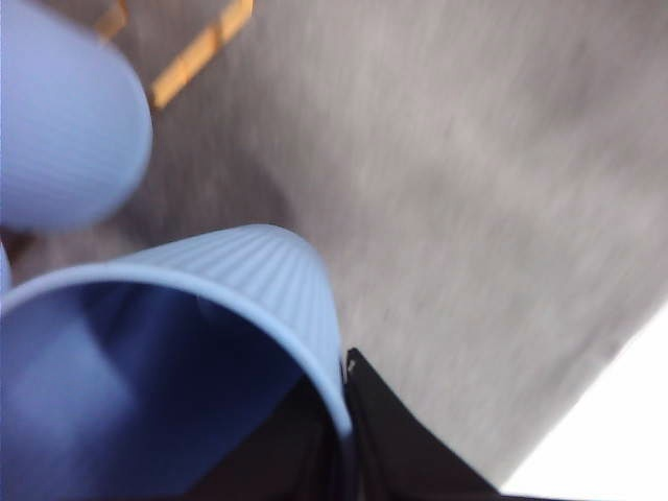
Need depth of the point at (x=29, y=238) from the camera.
23.5 centimeters

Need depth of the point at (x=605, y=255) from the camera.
25.3 centimeters

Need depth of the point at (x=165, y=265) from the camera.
8.0 centimeters

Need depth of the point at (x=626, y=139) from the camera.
25.4 centimeters

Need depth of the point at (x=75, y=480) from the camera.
10.1 centimeters

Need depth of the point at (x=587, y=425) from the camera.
25.4 centimeters

